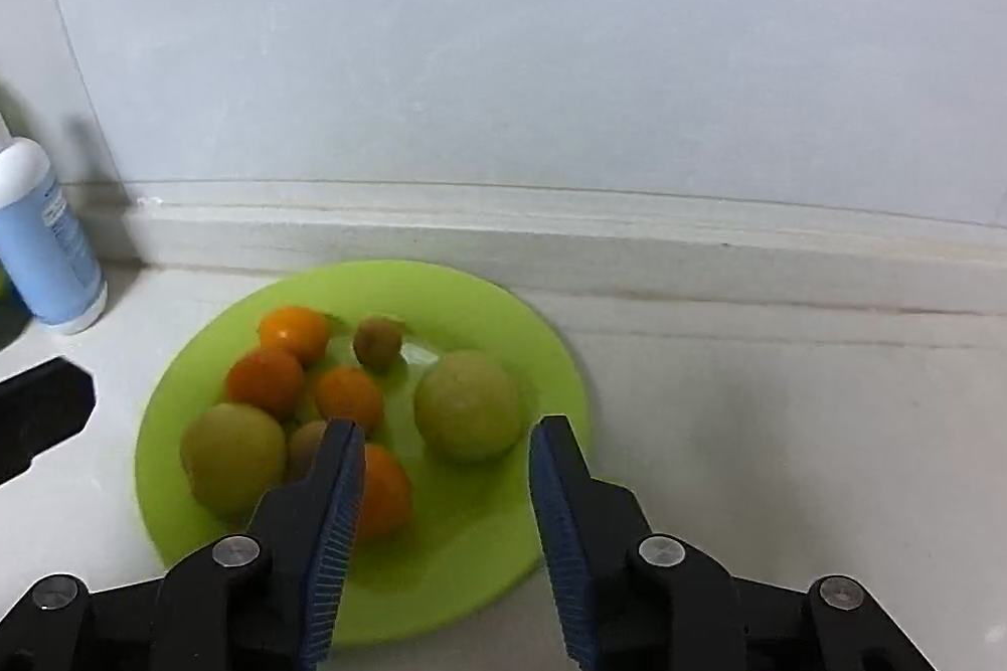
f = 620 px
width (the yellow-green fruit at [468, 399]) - 1.8 inches
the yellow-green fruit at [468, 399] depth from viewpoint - 10.0 inches
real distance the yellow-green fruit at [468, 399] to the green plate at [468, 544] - 2.4 inches
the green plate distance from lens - 9.3 inches
